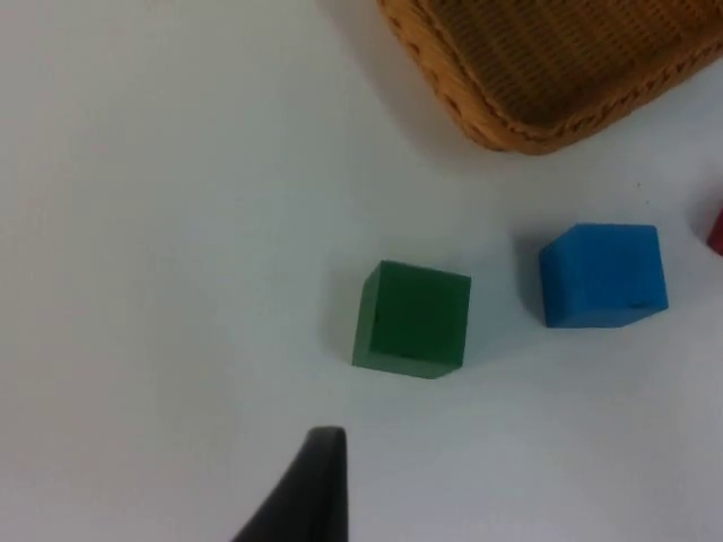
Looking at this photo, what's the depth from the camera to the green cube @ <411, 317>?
35.2 centimetres
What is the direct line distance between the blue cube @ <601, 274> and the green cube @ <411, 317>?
11.2 centimetres
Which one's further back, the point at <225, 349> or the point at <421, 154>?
the point at <421, 154>
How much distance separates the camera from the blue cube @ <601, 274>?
38.1 centimetres
